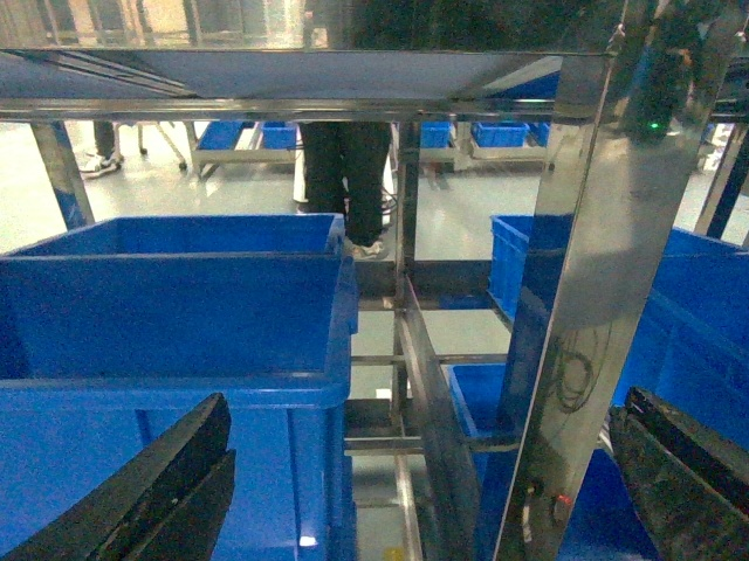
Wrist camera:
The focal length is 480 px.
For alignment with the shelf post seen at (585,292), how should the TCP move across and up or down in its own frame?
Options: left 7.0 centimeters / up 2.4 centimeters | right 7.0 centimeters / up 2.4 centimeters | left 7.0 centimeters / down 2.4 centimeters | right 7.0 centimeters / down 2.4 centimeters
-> right 7.0 centimeters / down 2.4 centimeters
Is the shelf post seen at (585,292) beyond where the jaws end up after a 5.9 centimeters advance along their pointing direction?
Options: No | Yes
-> Yes
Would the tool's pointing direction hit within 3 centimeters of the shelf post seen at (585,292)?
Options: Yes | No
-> No
